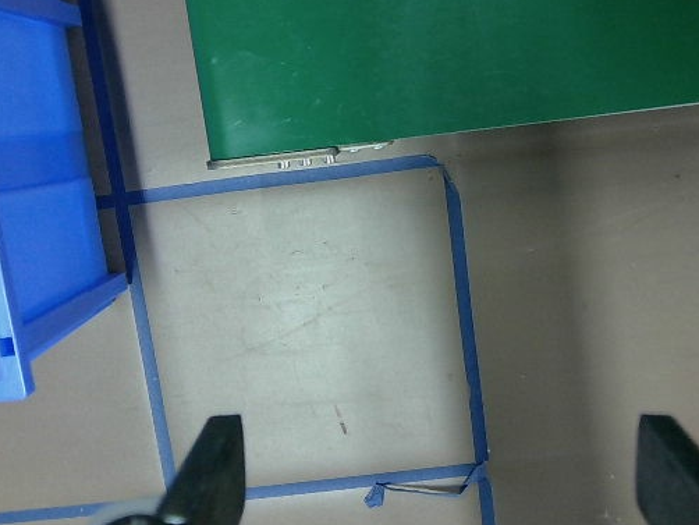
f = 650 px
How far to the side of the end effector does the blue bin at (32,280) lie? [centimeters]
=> 22.5cm to the left
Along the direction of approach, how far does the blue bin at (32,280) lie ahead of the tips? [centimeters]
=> around 21.2cm
